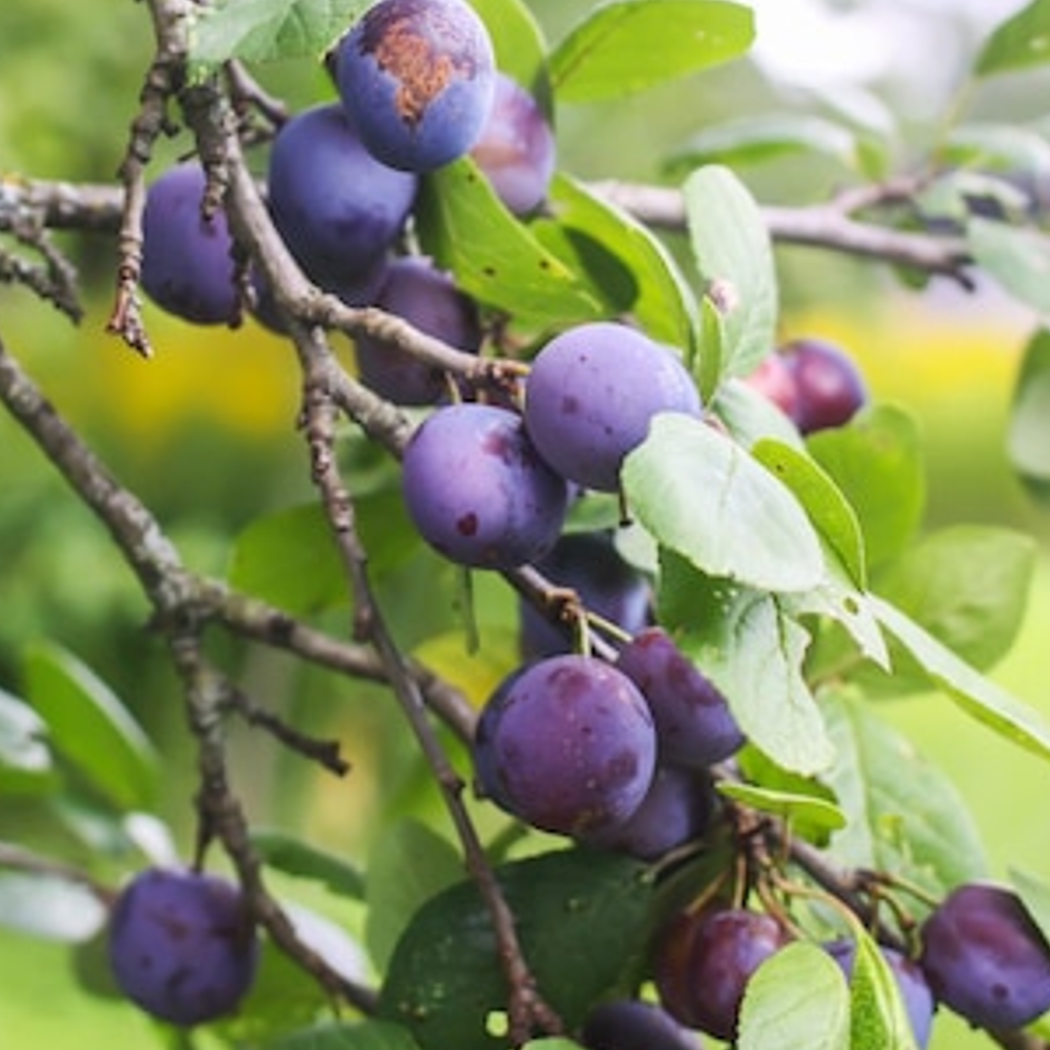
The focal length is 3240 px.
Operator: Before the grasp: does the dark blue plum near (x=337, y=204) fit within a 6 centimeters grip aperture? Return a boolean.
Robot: true
